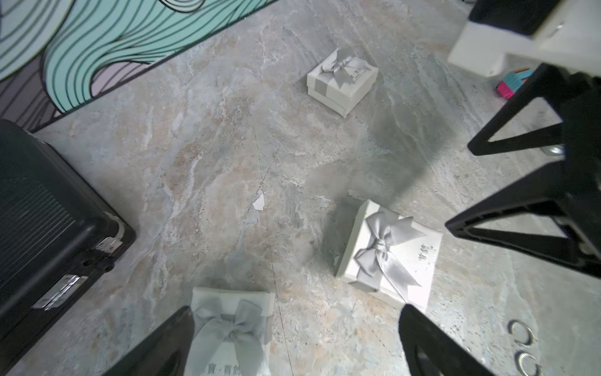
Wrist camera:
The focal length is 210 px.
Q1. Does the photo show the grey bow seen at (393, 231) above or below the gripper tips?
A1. In the photo, the grey bow seen at (393, 231) is above the gripper tips.

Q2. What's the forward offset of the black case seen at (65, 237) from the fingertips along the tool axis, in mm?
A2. Approximately 92 millimeters.

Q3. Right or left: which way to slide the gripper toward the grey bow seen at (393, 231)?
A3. Right, judging by the image.

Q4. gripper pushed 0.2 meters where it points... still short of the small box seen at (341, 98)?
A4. yep

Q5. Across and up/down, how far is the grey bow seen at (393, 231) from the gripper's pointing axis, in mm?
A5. Move the gripper 89 millimeters right and 31 millimeters down.

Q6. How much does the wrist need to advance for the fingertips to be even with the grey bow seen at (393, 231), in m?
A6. Something like 0.096 meters.

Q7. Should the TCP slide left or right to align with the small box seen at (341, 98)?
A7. The answer is right.

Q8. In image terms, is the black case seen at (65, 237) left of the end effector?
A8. yep

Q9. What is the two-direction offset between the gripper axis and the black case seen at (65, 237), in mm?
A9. You'd move 211 millimeters left and 33 millimeters down.

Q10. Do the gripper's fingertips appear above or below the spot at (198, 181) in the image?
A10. In the image, the gripper's fingertips are below the spot at (198, 181).

